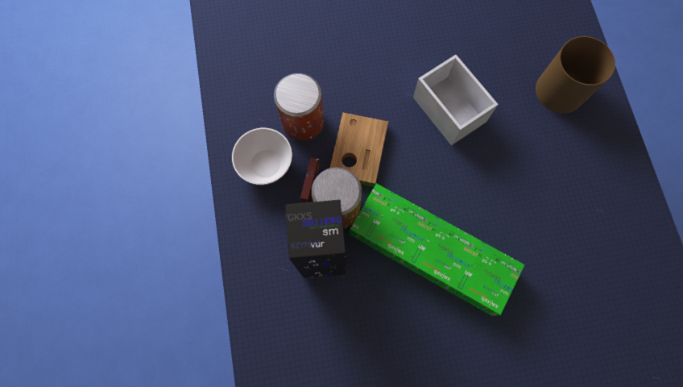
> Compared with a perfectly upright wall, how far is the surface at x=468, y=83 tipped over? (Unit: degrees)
0°
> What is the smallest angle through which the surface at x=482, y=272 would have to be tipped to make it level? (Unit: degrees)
0°
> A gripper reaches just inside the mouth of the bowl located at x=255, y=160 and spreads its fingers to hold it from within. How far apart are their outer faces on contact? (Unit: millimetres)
94 millimeters
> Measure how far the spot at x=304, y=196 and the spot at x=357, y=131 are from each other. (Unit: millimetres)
148 millimeters
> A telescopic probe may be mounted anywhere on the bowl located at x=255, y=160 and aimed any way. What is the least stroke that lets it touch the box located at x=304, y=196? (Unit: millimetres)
30 millimeters
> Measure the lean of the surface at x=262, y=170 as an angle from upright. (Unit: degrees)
90°
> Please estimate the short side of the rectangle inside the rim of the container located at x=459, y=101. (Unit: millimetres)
69 millimeters
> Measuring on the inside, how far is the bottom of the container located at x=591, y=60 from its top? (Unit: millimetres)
100 millimeters
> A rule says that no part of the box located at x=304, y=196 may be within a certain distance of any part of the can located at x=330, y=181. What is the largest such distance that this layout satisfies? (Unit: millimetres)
10 millimeters
